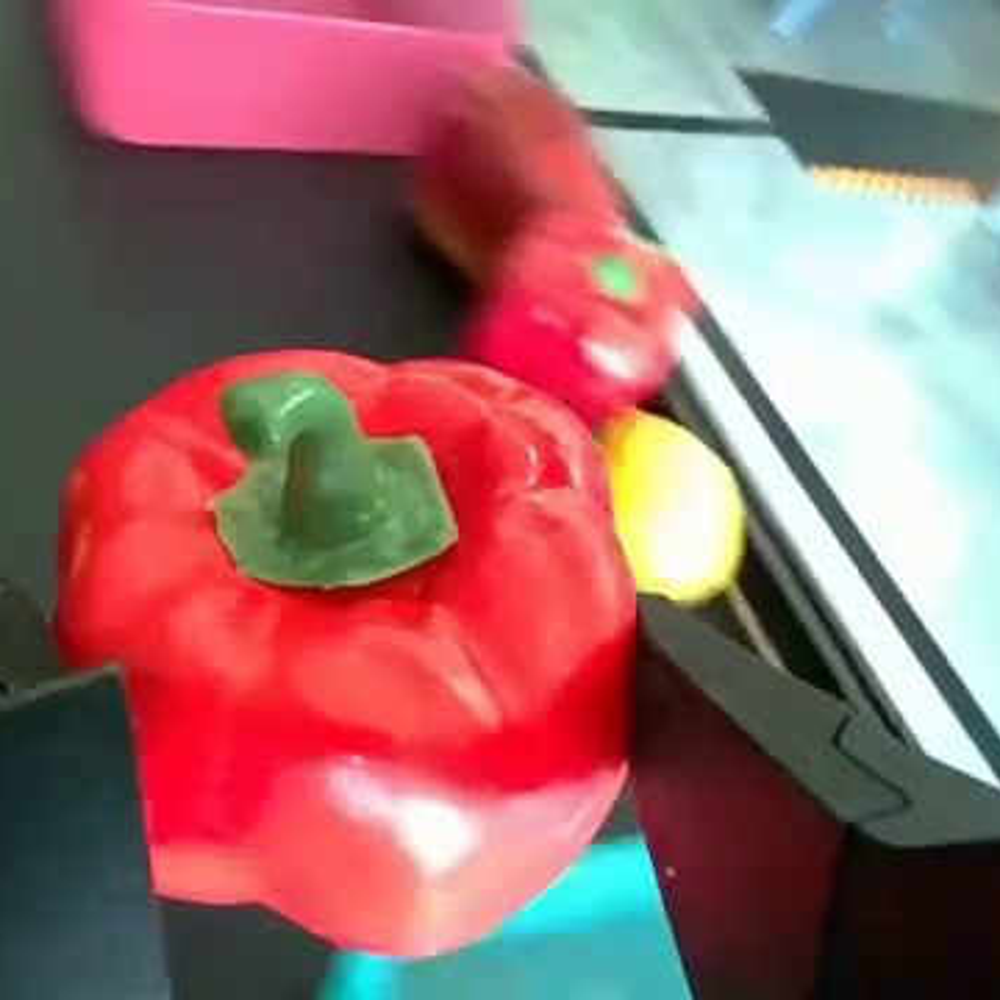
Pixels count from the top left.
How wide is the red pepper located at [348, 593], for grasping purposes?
~5.9 cm.
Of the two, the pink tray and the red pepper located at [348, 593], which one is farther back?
The pink tray.
